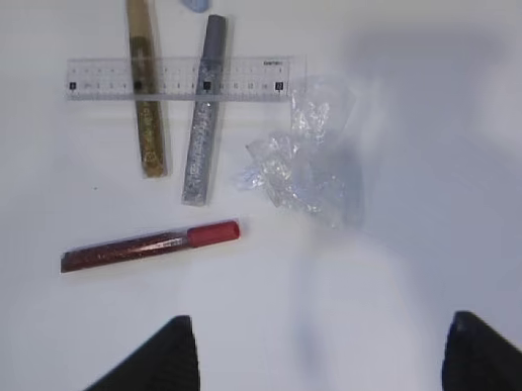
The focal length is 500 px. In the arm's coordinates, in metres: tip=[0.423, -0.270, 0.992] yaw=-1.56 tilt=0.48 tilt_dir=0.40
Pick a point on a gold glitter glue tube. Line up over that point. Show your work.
Gold glitter glue tube: at (141, 39)
Going straight down, the gripper lands at: (374, 265)
Error right in the picture ≈ -0.163 m
Error up in the picture ≈ 0.159 m
Picture right, in the arm's axes = (cos(yaw), sin(yaw)) = (cos(-1.56), sin(-1.56)) = (0.011, -1.000)
Picture up, in the arm's axes = (-sin(yaw), cos(yaw)) = (1.000, 0.011)
Move = error right * picture right + error up * picture up = -0.163 * (0.011, -1.000) + 0.159 * (1.000, 0.011) = (0.157, 0.165) m
Goal = tip + move = (0.423, -0.270) + (0.157, 0.165) = (0.580, -0.105) m
Distance to move = sqrt(0.157^2 + 0.165^2) = 0.228 m
Lined up before the move (within 0.02 m)? 0.228 >= 0.02, so no
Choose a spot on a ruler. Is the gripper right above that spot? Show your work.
Ruler: at (255, 80)
Going straight down, the gripper lands at: (374, 265)
Error right in the picture ≈ -0.081 m
Error up in the picture ≈ 0.126 m
Picture right, in the arm's axes = (cos(yaw), sin(yaw)) = (cos(-1.56), sin(-1.56)) = (0.011, -1.000)
Picture up, in the arm's axes = (-sin(yaw), cos(yaw)) = (1.000, 0.011)
Move = error right * picture right + error up * picture up = -0.081 * (0.011, -1.000) + 0.126 * (1.000, 0.011) = (0.125, 0.082) m
Goal = tip + move = (0.423, -0.270) + (0.125, 0.082) = (0.548, -0.188) m
Distance to move = sqrt(0.125^2 + 0.082^2) = 0.149 m
Lined up (within 0.02 m)? 0.149 >= 0.02, so no
